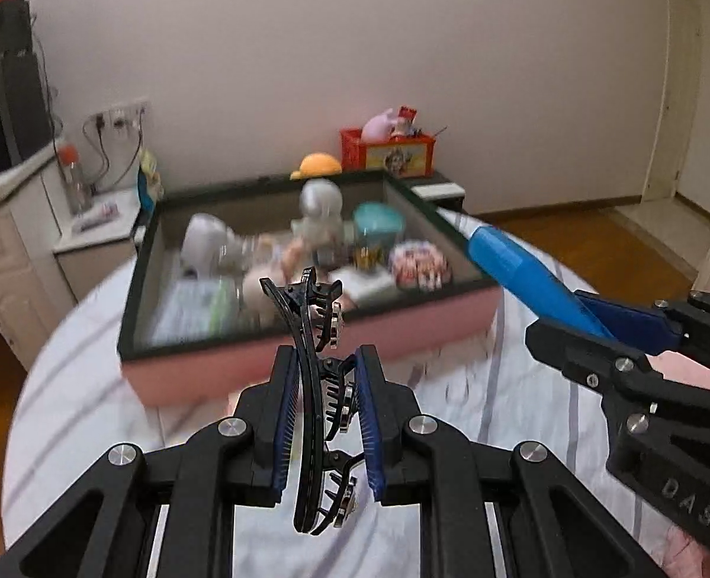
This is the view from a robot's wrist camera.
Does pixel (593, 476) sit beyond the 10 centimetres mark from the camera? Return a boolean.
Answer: true
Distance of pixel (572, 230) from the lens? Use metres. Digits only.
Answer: 1.94
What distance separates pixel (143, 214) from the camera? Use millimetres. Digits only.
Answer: 1081
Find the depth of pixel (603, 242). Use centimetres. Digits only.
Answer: 184
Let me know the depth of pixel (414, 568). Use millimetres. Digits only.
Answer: 146
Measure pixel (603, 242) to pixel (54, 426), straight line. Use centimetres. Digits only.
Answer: 243
